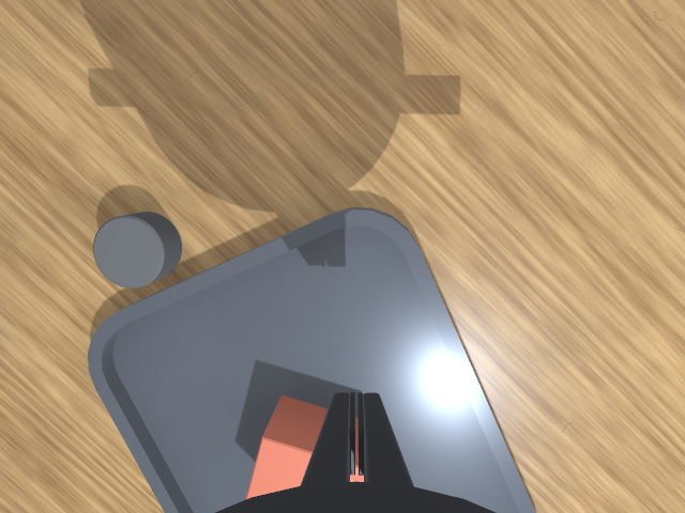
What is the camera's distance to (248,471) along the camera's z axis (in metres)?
0.260

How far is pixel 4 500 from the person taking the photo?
0.281m

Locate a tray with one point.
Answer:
(306, 345)

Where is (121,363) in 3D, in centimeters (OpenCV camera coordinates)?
(-11.7, 5.7, 25.5)

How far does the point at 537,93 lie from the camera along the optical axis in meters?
0.216

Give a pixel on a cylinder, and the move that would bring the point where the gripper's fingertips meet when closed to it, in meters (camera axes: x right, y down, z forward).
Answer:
(137, 249), offset (-0.099, -0.057, 0.057)

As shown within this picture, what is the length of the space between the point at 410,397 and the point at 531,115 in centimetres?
14.6

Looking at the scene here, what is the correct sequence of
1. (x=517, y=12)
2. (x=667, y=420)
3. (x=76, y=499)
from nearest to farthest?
1. (x=517, y=12)
2. (x=667, y=420)
3. (x=76, y=499)

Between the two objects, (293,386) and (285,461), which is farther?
(293,386)

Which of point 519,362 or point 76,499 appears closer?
point 519,362

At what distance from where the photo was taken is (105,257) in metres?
0.225

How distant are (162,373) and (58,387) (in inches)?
2.46

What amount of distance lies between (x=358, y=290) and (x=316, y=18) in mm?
127

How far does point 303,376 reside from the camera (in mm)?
247

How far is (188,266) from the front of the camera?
0.245m

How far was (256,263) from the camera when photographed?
0.748ft

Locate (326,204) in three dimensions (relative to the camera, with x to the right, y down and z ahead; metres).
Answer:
(-0.007, -0.025, 0.233)

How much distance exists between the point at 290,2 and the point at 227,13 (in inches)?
1.17

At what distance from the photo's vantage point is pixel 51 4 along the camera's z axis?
228mm
